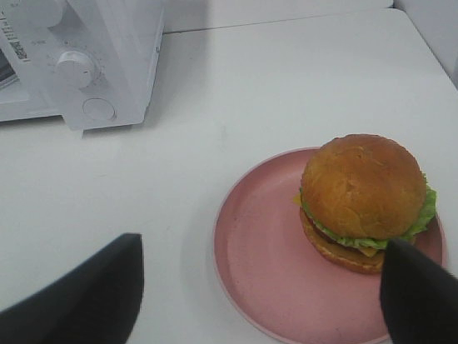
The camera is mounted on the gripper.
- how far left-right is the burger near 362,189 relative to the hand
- right: 77 mm
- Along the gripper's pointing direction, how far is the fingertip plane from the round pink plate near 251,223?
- 257 mm
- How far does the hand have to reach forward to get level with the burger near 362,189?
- 183 mm
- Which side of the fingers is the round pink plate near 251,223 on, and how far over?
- left: 10 mm
